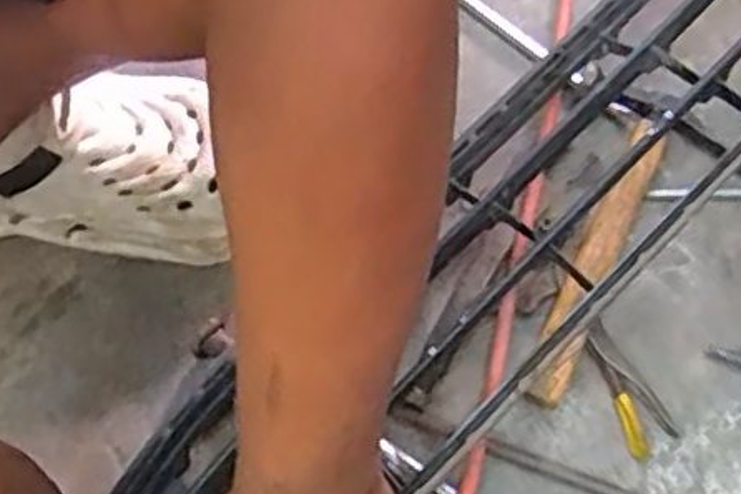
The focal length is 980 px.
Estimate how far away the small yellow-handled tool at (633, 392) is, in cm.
59.2
